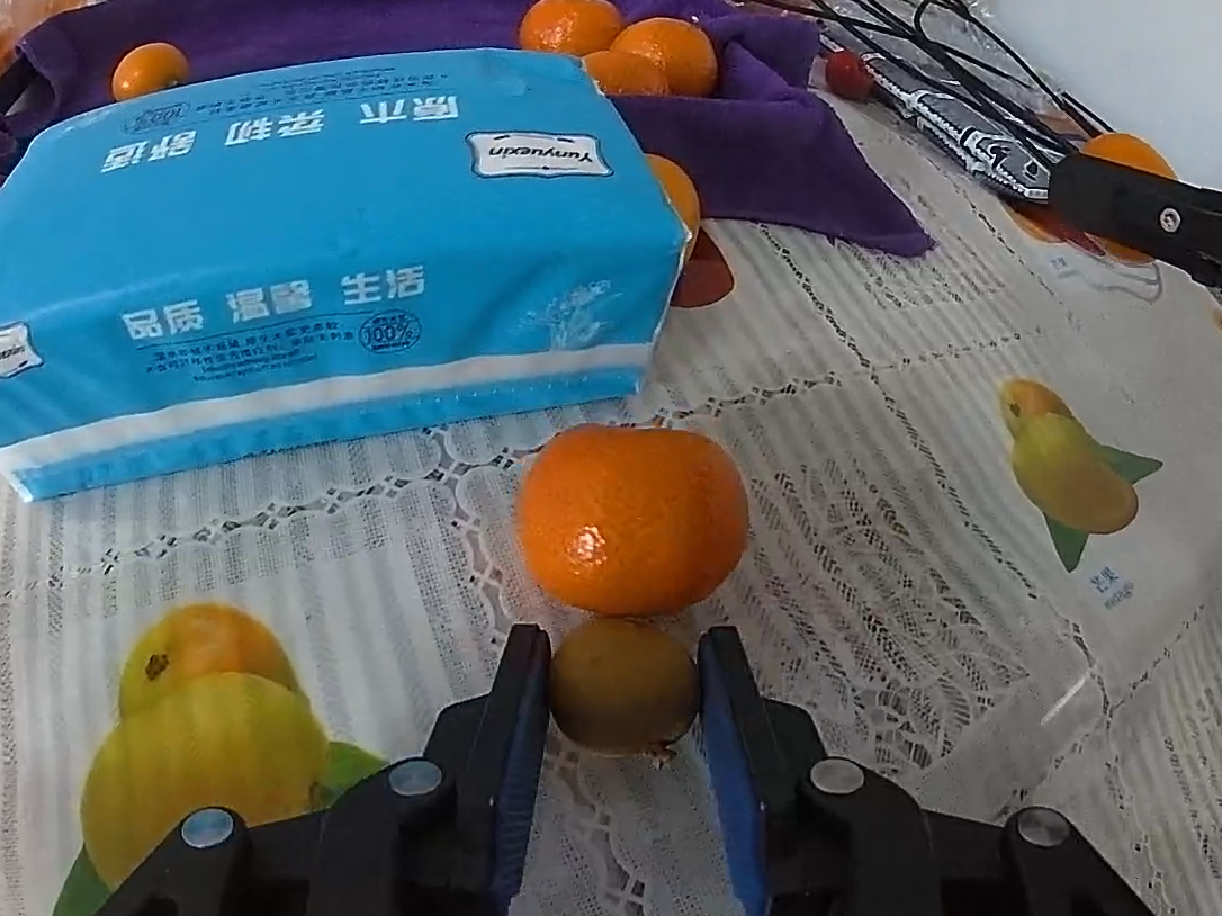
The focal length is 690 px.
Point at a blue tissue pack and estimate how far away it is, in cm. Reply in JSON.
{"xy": [268, 260], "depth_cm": 10.1}
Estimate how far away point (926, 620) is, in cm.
14.6
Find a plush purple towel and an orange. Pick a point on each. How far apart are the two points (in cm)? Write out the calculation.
Plush purple towel: pixel (767, 154), depth ≈ 20.9 cm
Orange: pixel (630, 520), depth ≈ 11.0 cm
Difference in the image plane ≈ 12.2 cm
Depth difference = 20.9 − 11.0 = 9.9 cm
Straight-line distance = √(difference in the image plane² + depth difference²) = √(12.2² + 9.9²) = 15.7 cm
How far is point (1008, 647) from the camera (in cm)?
14.4
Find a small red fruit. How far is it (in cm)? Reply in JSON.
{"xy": [848, 78], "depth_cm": 31.1}
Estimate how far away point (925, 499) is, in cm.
17.0
